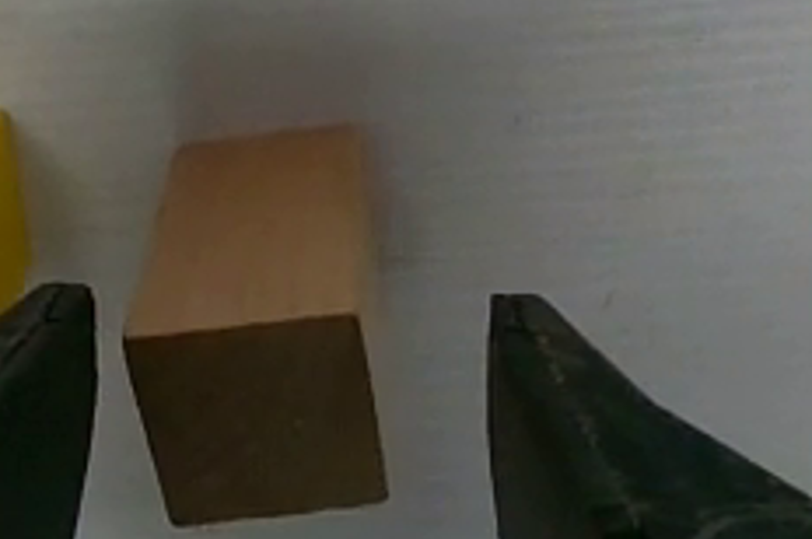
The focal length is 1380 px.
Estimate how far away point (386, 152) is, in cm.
18.4
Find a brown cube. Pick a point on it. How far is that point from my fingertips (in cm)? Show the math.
Where the fingertips would meet: pixel (285, 322), depth ~ 14.9 cm
Brown cube: pixel (246, 355), depth ~ 14.0 cm
Forward = object depth - fingertip depth = 14.0 - 14.9 = -0.9 cm
Right of the fingertips ~ -0.4 cm
Down from the fingertips ~ 0.2 cm
Straight-line distance = sqrt(forward**2 + right**2 + down**2) = sqrt((-0.9)**2 + (-0.4)**2 + 0.2**2) = 1.0 cm
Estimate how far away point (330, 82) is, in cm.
18.0
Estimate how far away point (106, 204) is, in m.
0.188
